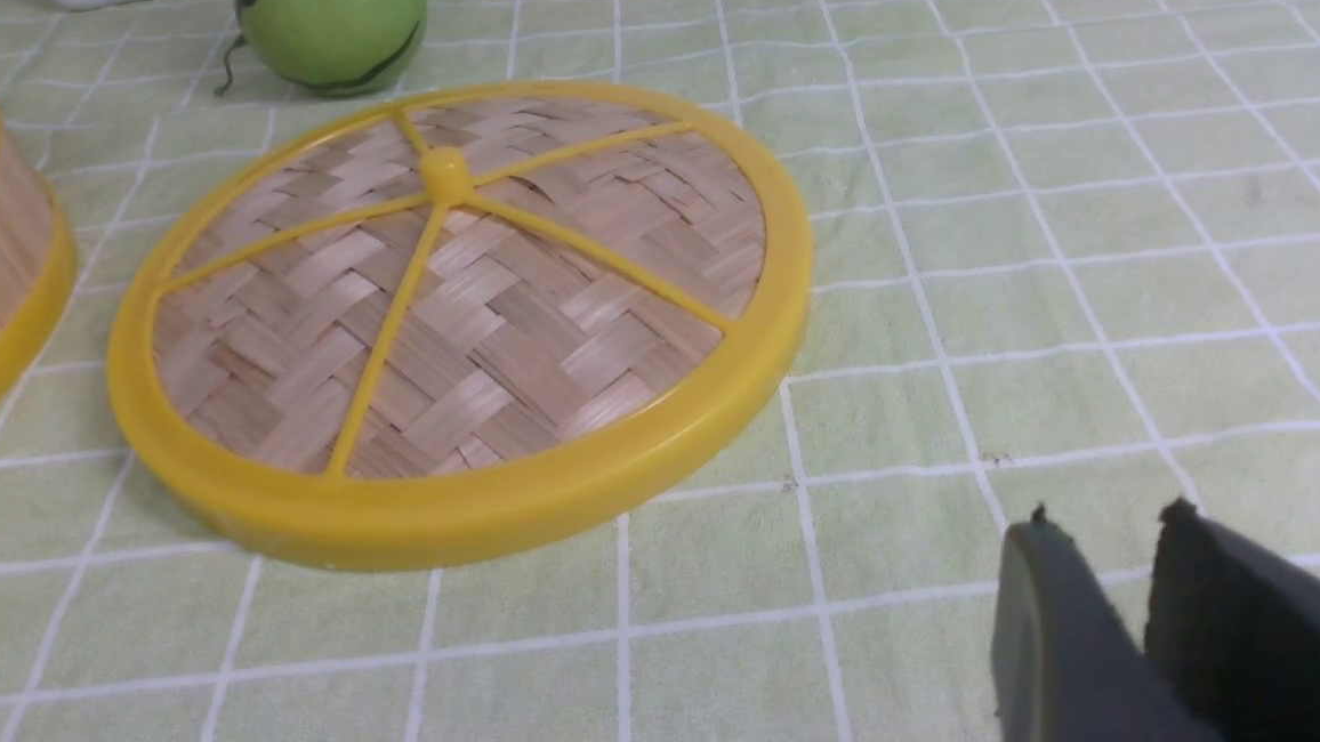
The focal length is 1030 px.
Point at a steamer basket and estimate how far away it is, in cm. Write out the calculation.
Position in the image: (461, 323)
Edge pixels: (117, 414), (809, 235)
Apparent size = √((809 - 117)² + (414 - 235)²) = 715 px
True size ≈ 20.6 cm
Distance = focal length · true size / apparent size = 1030 · 20.6 / 715 = 29.7 cm
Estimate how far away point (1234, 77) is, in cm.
39.8
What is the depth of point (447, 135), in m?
0.363
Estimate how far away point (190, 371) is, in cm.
29.2
